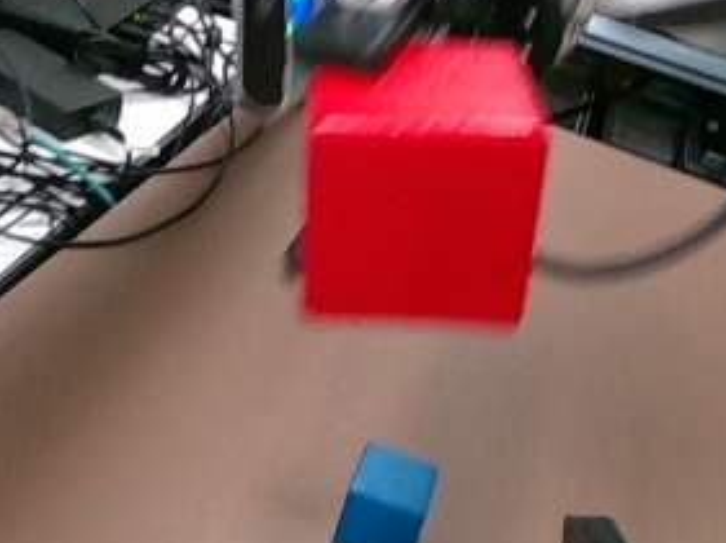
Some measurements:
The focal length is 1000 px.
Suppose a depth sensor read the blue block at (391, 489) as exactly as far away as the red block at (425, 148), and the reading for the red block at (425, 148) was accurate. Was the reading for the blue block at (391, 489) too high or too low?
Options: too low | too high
too low
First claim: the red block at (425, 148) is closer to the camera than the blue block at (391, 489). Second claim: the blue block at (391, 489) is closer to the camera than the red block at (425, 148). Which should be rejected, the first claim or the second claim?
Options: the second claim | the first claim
the second claim
